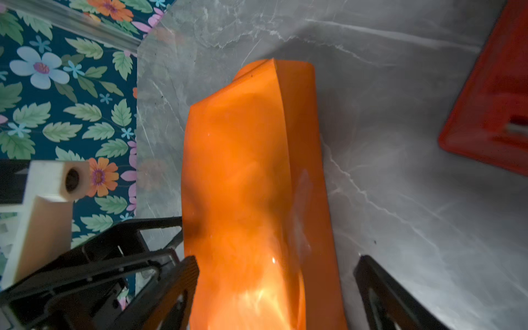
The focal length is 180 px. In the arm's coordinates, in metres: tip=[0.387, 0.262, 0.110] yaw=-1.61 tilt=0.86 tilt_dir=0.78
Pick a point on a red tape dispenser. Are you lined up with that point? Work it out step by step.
Red tape dispenser: pixel (491, 99)
Spot straight below the gripper: (342, 225)
Offset right in the image ≈ 0.092 m
Offset up in the image ≈ 0.082 m
Image right, in the arm's axes = (cos(yaw), sin(yaw)) = (cos(-1.61), sin(-1.61)) = (-0.039, -0.999)
Image up, in the arm's axes = (-sin(yaw), cos(yaw)) = (0.999, -0.039)
Move = offset right · image right + offset up · image up = 0.092 · (-0.039, -0.999) + 0.082 · (0.999, -0.039) = (0.078, -0.095) m
Target = tip + move = (0.387, 0.262) + (0.078, -0.095) = (0.465, 0.167) m
Length of the move = √(0.078² + (-0.095)²) = 0.123 m
Lined up (within 0.02 m)? 0.123 ≥ 0.02, so no
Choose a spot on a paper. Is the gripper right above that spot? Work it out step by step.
Paper: pixel (251, 171)
Spot straight below the gripper: (342, 225)
Offset right in the image ≈ -0.033 m
Offset up in the image ≈ 0.046 m
Image right, in the arm's axes = (cos(yaw), sin(yaw)) = (cos(-1.61), sin(-1.61)) = (-0.039, -0.999)
Image up, in the arm's axes = (-sin(yaw), cos(yaw)) = (0.999, -0.039)
Move = offset right · image right + offset up · image up = -0.033 · (-0.039, -0.999) + 0.046 · (0.999, -0.039) = (0.047, 0.031) m
Target = tip + move = (0.387, 0.262) + (0.047, 0.031) = (0.434, 0.293) m
Length of the move = √(0.047² + 0.031²) = 0.056 m
Lined up (within 0.02 m)? 0.056 ≥ 0.02, so no
